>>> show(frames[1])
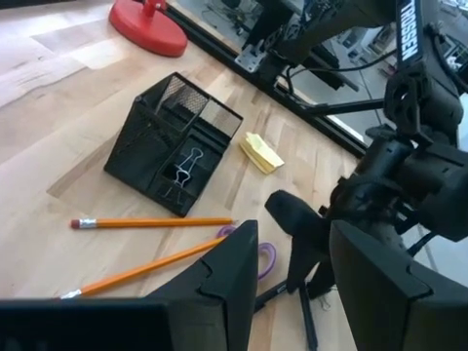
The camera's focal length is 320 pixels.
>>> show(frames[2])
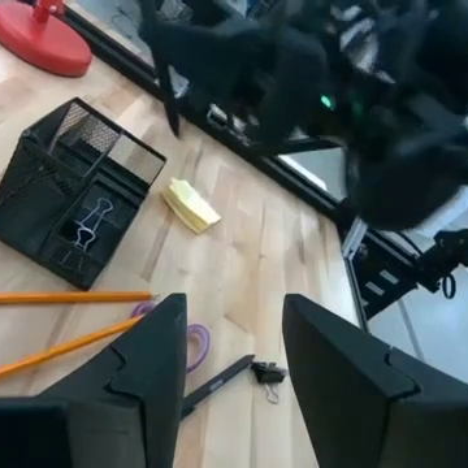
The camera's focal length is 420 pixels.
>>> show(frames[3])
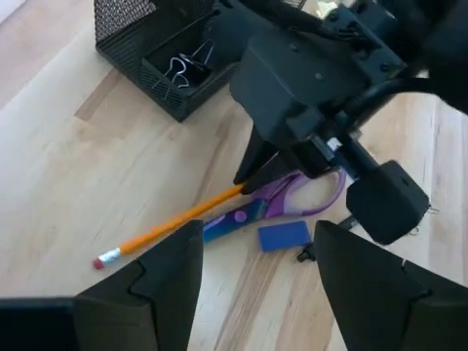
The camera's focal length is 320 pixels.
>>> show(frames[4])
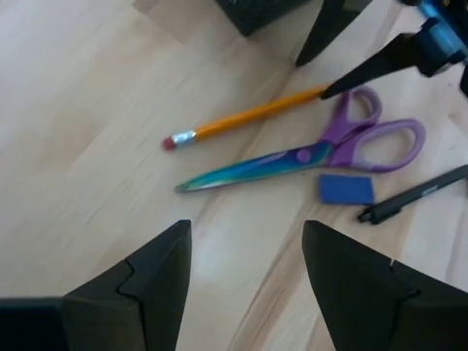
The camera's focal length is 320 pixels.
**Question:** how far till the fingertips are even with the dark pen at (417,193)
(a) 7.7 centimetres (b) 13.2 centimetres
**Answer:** b

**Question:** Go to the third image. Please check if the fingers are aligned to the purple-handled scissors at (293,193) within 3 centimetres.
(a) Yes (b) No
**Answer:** b

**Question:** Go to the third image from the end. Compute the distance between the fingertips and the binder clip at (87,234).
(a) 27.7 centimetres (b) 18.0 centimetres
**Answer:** a

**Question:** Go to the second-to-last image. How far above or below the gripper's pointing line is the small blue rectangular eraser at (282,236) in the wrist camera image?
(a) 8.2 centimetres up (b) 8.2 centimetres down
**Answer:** b

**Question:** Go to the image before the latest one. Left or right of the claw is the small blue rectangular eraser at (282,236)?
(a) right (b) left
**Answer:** a

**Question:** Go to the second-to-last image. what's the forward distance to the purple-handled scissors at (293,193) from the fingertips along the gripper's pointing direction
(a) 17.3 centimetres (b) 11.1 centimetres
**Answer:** a

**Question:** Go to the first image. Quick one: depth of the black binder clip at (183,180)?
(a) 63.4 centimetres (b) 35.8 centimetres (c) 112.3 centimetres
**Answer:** b

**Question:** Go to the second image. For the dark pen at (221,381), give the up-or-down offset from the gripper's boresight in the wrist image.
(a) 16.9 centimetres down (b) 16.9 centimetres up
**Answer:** a

